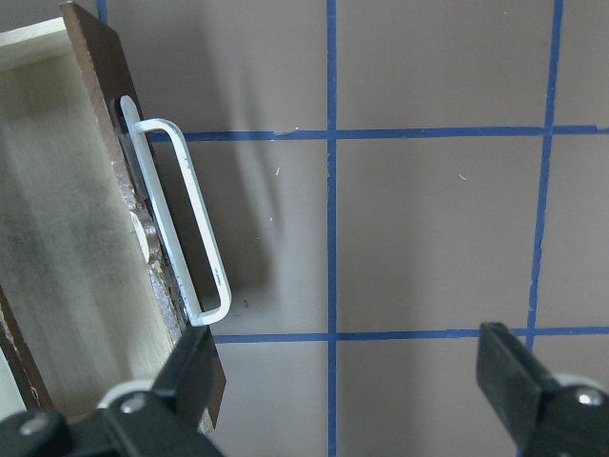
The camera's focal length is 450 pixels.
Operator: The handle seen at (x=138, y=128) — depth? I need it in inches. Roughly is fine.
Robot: Roughly 14 inches.
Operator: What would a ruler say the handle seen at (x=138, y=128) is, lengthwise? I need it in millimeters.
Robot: Looks like 178 millimeters.
